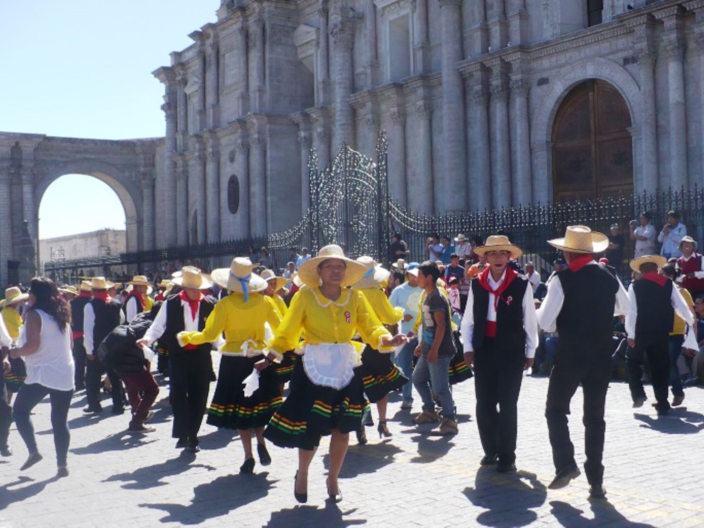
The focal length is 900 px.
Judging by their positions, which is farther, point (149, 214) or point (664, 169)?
point (149, 214)

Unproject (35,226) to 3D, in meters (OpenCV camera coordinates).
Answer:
(-14.31, -1.68, 40.94)

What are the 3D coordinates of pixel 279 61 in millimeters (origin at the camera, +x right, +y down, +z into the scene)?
(-2675, -7408, 33038)

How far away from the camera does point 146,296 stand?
13895 millimetres

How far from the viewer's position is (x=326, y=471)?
7632 millimetres

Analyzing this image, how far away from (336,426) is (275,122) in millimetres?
27321

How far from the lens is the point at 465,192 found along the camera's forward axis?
24414 mm

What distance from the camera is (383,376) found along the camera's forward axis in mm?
8013

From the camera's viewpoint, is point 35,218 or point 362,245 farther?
point 35,218

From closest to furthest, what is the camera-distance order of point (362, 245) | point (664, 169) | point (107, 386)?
point (107, 386)
point (664, 169)
point (362, 245)

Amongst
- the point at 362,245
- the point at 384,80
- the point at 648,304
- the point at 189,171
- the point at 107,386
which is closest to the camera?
the point at 648,304

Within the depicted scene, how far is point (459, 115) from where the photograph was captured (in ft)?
79.6

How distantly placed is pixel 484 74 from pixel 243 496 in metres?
18.6

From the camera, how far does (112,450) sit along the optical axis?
9.15 metres

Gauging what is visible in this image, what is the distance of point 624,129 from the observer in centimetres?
2098

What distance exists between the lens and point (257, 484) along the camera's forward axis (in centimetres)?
727

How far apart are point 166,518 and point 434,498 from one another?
1903 mm

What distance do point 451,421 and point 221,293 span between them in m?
7.81

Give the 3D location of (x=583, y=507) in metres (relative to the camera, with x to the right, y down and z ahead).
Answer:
(1.58, 1.67, 6.15)

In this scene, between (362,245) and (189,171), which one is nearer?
(362,245)

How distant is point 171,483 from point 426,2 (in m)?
21.4

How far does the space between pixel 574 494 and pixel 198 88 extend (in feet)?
111

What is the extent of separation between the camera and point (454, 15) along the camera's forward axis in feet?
80.2
